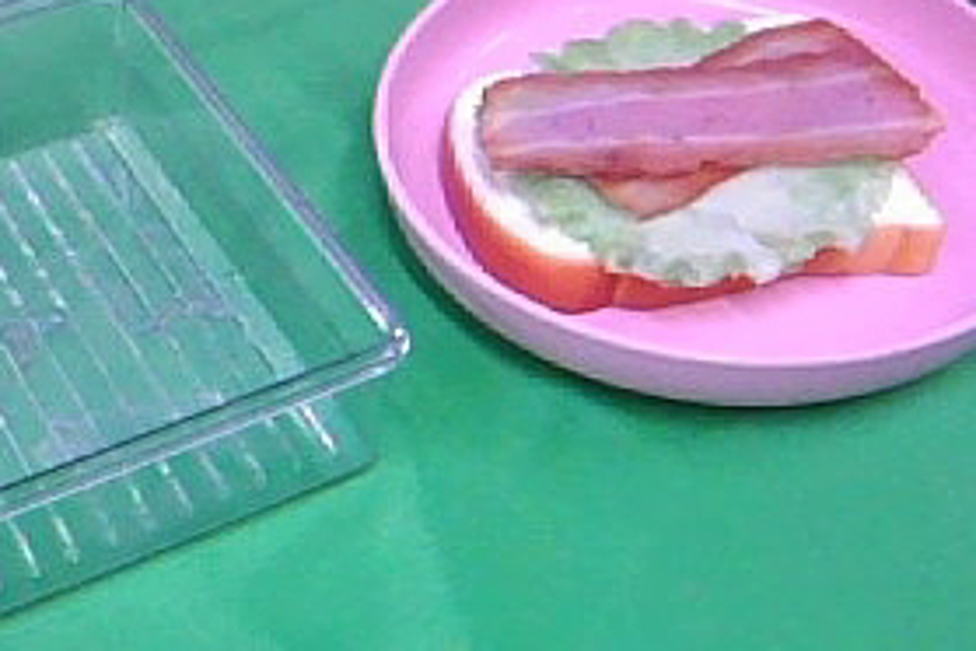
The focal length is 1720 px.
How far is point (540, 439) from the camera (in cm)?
47.9
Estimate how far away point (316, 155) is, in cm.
55.9
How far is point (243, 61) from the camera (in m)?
0.593
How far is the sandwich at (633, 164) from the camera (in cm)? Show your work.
Physical size ≈ 14.2 cm
Edge pixels: (445, 177), (927, 145)
Size in pixels = √((927 − 445)² + (177 − 145)²) = 483 px
Distance = focal length × physical size / size in pixels = 1720 × 14.2 / 483 = 50.6 cm
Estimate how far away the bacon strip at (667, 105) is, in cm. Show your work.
Physical size ≈ 13.1 cm
Edge pixels: (479, 122), (911, 83)
Size in pixels = √((911 − 479)² + (122 − 83)²) = 434 px
Distance = focal length × physical size / size in pixels = 1720 × 13.1 / 434 = 51.9 cm
